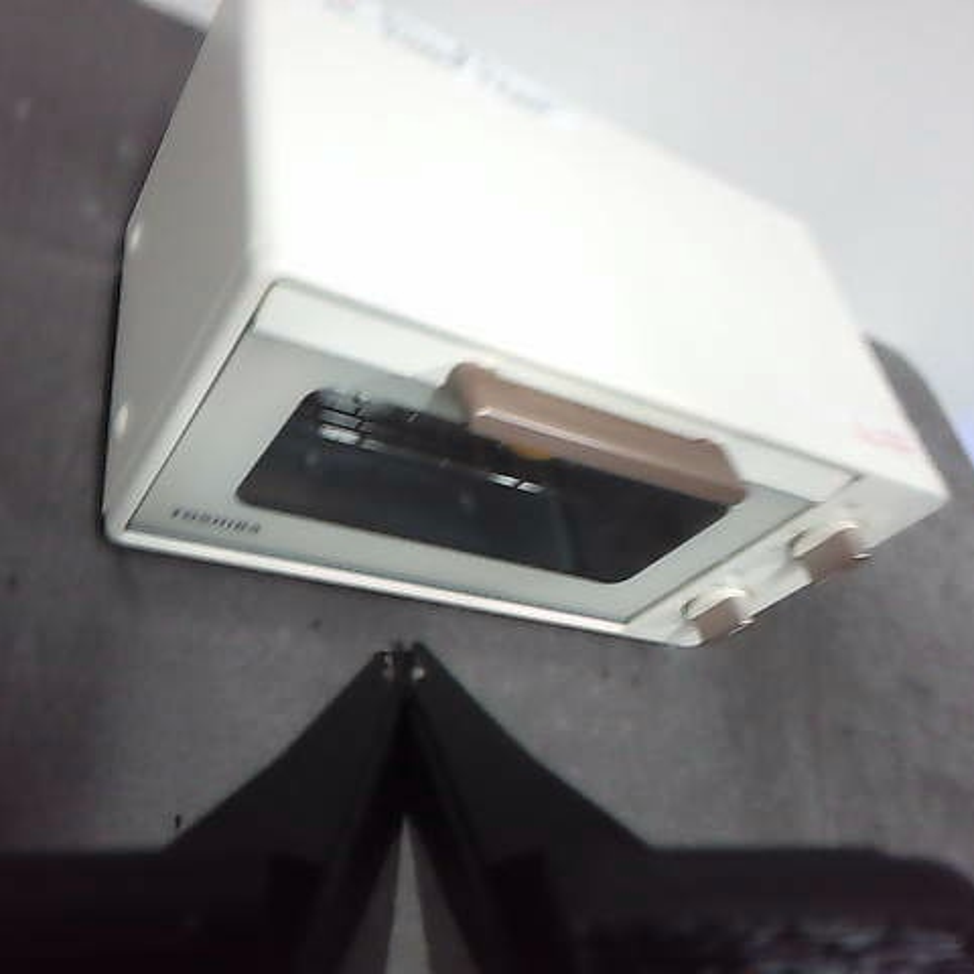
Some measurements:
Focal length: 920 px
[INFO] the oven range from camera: 32.9 centimeters
